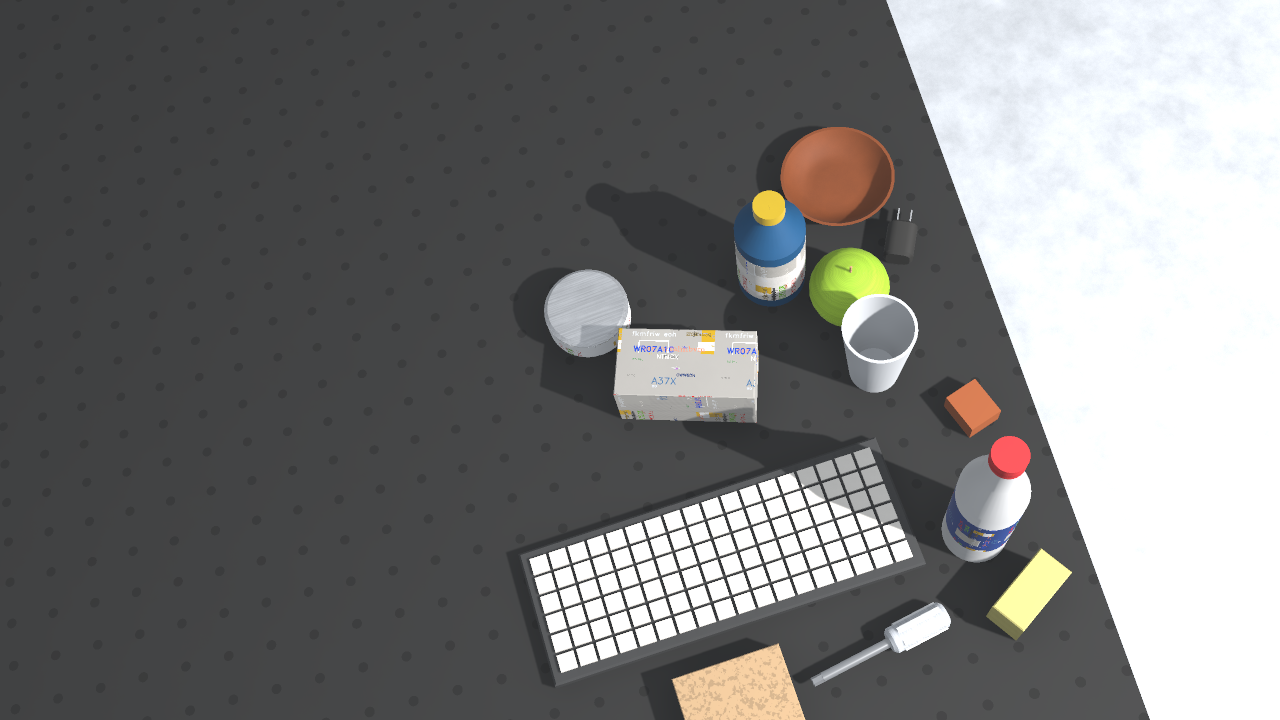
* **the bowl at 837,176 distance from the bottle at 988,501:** 0.44 metres
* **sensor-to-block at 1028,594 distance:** 1.19 metres
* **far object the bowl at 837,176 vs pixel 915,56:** Pixel 915,56
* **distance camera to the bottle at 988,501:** 1.11 metres
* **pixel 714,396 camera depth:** 1.26 metres
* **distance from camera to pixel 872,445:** 1.29 metres
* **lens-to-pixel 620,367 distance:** 1.29 metres
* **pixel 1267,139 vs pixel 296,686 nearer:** Pixel 296,686
